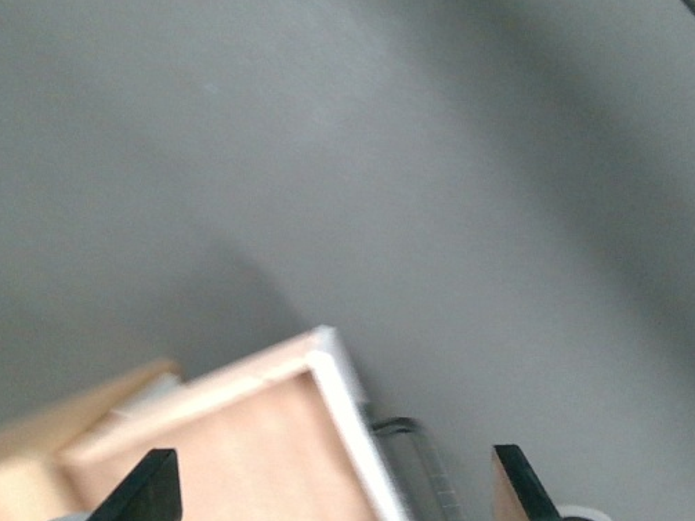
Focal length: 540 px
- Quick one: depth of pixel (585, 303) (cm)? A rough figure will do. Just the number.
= 49
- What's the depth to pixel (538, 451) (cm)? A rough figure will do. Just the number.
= 51
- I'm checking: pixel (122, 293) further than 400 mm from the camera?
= Yes
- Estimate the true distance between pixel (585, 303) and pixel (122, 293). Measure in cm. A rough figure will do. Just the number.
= 44
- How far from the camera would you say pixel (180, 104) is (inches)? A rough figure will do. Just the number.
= 20
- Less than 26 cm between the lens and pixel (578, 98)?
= No
